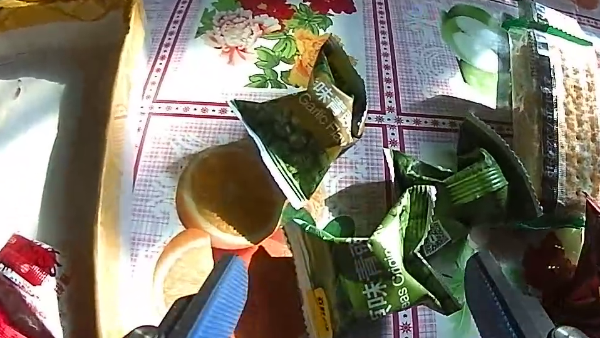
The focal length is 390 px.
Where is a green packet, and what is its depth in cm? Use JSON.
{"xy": [300, 131], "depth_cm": 15.0}
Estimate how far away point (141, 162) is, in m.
0.15
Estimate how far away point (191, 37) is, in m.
0.19
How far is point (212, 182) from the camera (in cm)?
15.7
